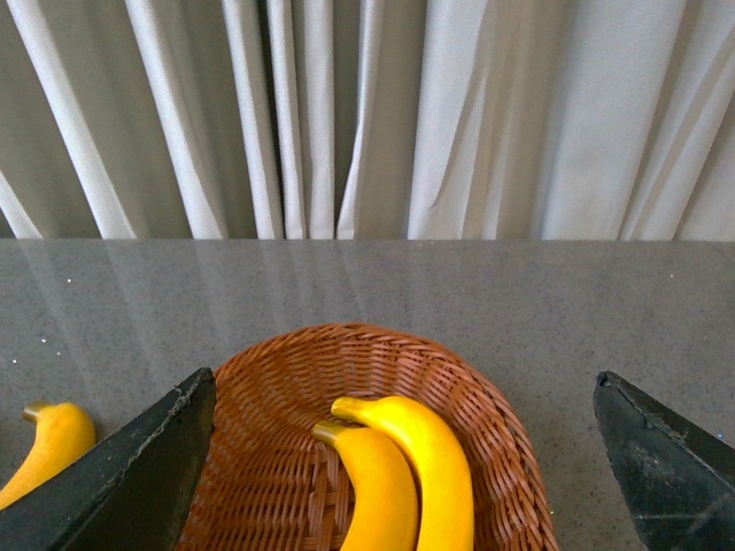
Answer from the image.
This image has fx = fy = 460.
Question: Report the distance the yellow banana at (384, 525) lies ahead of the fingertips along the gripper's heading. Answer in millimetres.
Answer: approx. 74 millimetres

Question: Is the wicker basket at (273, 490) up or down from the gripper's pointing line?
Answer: down

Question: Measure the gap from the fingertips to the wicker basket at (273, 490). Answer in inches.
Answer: approx. 10.1 inches

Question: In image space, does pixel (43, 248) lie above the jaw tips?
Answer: yes

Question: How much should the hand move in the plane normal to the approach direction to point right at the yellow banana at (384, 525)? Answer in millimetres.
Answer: right by 1 millimetre / down by 174 millimetres

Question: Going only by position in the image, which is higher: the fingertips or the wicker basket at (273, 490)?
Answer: the fingertips

